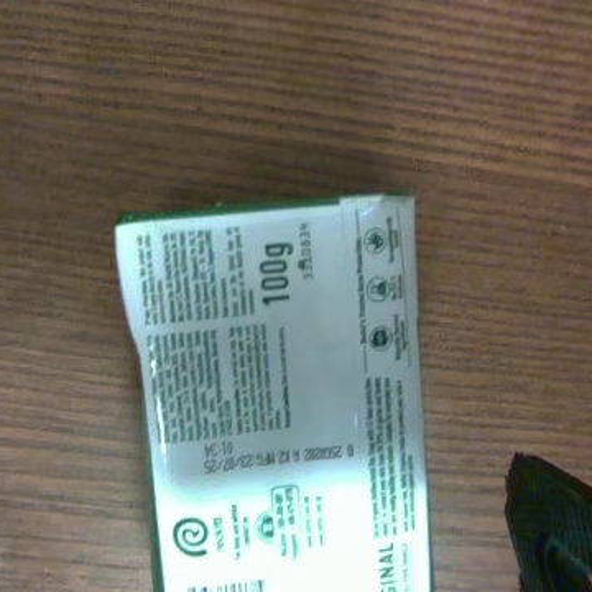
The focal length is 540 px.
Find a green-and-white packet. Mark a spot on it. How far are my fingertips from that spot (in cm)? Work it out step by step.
Where the fingertips would meet: pixel (220, 490), depth ≈ 9.5 cm
Green-and-white packet: pixel (268, 290), depth ≈ 9.6 cm
Ahead = object depth - fingertip depth = 9.6 - 9.5 = 0.1 cm
Right of the fingertips ≈ 0.9 cm
Down from the fingertips ≈ -3.6 cm
Total distance = √(ahead² + right² + down²) = √(0.1² + 0.9² + (-3.6)²) = 3.7 cm
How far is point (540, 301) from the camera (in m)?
0.132
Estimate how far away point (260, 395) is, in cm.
9.7
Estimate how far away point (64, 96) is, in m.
0.118
